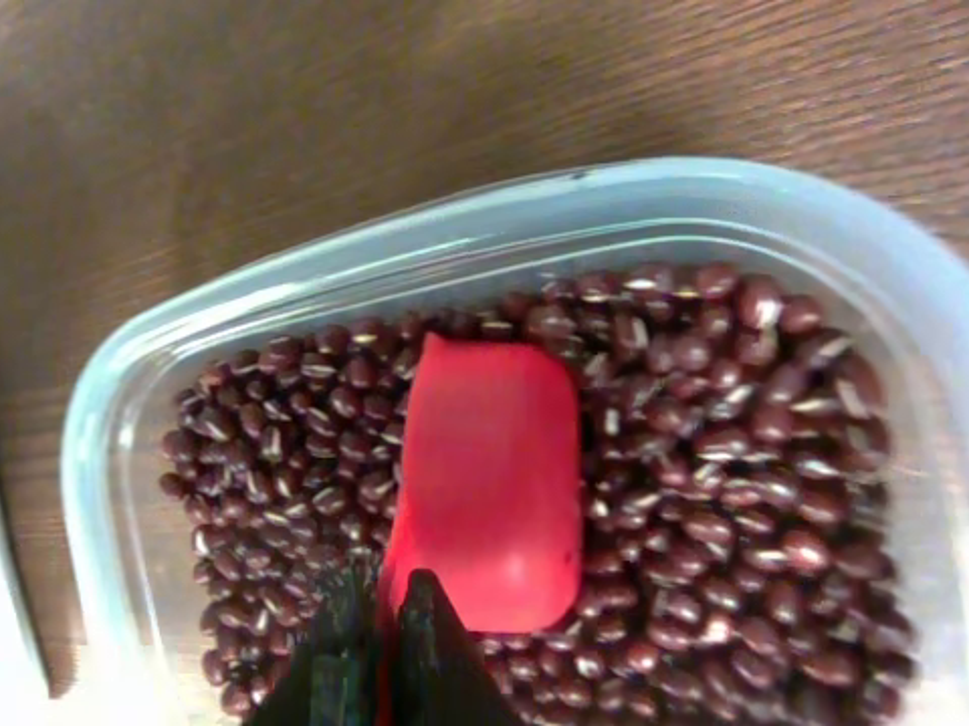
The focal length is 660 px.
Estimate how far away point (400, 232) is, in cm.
9.8
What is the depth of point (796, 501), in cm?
10.1
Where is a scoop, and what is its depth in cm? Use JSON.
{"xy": [487, 531], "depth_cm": 10.6}
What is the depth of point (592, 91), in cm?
15.2
